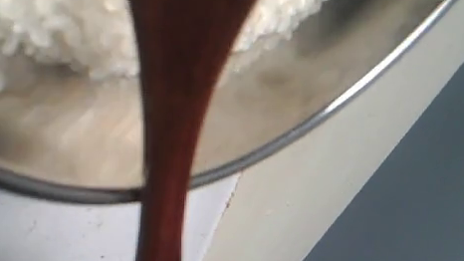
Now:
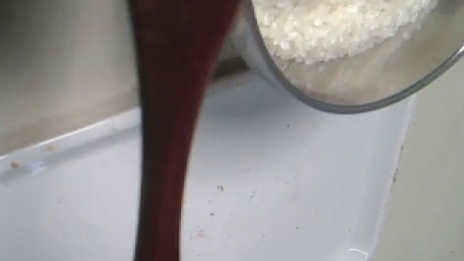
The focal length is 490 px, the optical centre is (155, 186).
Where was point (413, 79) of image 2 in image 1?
[262, 140]
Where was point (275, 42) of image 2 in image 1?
[24, 30]
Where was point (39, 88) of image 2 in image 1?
out of view
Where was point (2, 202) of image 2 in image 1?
out of view
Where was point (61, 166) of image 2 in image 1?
out of view
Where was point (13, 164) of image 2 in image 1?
out of view
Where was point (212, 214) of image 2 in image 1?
out of view
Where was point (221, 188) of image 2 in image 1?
out of view
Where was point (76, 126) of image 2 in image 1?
out of view
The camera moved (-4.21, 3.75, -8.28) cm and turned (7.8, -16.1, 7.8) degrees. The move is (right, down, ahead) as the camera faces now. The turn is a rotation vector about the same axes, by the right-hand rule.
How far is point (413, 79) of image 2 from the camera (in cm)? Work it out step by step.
Match in image 1: (262, 140)
Lens distortion: small
With the camera's turn undone = (262, 140) rotated by (-7.8, 16.1, -7.8) degrees = (415, 180)
Parallax in y = 180 - 79 = 101 px
Pixels from centre = 180 - 186 = -6 px
Depth = (focal length * move down - pixels from centre * move ahead) / parallax = (490 * 3.75 - (-6) * (-8.28)) / 101 = (1837.5 - 49.68) / 101 = 1787.82 / 101 = 17.7 cm
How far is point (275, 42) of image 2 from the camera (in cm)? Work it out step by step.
Match in image 1: (24, 30)
Lens distortion: small
With the camera's turn undone = (24, 30) rotated by (-7.8, 16.1, -7.8) degrees = (152, 114)
Parallax in x = 152 - 275 = -123 px
Pixels from centre = 152 - 155 = -3 px
Depth = (focal length * move right - pixels from centre * move ahead) / parallax = (490 * (-4.21) - (-3) * (-8.28)) / (-123) = (-2062.9 - 24.84) / (-123) = -2087.74 / (-123) = 17.0 cm
